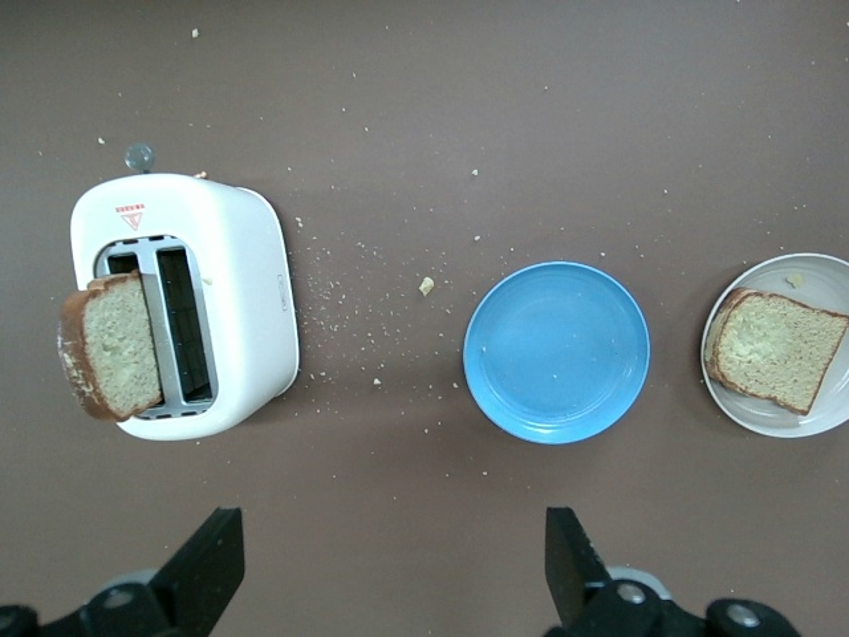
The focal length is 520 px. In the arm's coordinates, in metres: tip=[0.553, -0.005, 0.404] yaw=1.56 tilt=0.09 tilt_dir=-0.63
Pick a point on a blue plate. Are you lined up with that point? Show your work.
Blue plate: at (555, 352)
Spot straight below the gripper: (439, 320)
Error right in the image: about 0.126 m
Error up in the image: about -0.036 m
Image right, in the arm's axes = (cos(yaw), sin(yaw)) = (cos(1.56), sin(1.56)) = (0.011, 1.000)
Image up, in the arm's axes = (-sin(yaw), cos(yaw)) = (-1.000, 0.011)
Move = error right * image right + error up * image up = 0.126 * (0.011, 1.000) + (-0.036) * (-1.000, 0.011) = (0.037, 0.126) m
Target = tip + move = (0.553, -0.005) + (0.037, 0.126) = (0.590, 0.121) m
Length of the move = sqrt(0.037^2 + 0.126^2) = 0.131 m
Lined up (within 0.02 m)? 0.131 >= 0.02, so no
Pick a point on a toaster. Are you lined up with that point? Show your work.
Toaster: at (202, 239)
Spot straight below the gripper: (439, 320)
Error right in the image: about -0.182 m
Error up in the image: about 0.092 m
Image right, in the arm's axes = (cos(yaw), sin(yaw)) = (cos(1.56), sin(1.56)) = (0.011, 1.000)
Image up, in the arm's axes = (-sin(yaw), cos(yaw)) = (-1.000, 0.011)
Move = error right * image right + error up * image up = -0.182 * (0.011, 1.000) + 0.092 * (-1.000, 0.011) = (-0.094, -0.181) m
Target = tip + move = (0.553, -0.005) + (-0.094, -0.181) = (0.459, -0.186) m
Length of the move = sqrt((-0.094)^2 + (-0.181)^2) = 0.204 m
Lined up (within 0.02 m)? 0.204 >= 0.02, so no
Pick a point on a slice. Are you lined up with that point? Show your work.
Slice: at (108, 354)
Spot straight below the gripper: (439, 320)
Error right in the image: about -0.234 m
Error up in the image: about 0.009 m (as if seen from straight overhead; perspective puts the point's pixel below the landing spot)
Image right, in the arm's axes = (cos(yaw), sin(yaw)) = (cos(1.56), sin(1.56)) = (0.011, 1.000)
Image up, in the arm's axes = (-sin(yaw), cos(yaw)) = (-1.000, 0.011)
Move = error right * image right + error up * image up = -0.234 * (0.011, 1.000) + 0.009 * (-1.000, 0.011) = (-0.012, -0.234) m
Target = tip + move = (0.553, -0.005) + (-0.012, -0.234) = (0.541, -0.239) m
Length of the move = sqrt((-0.012)^2 + (-0.234)^2) = 0.234 m
Lined up (within 0.02 m)? 0.234 >= 0.02, so no
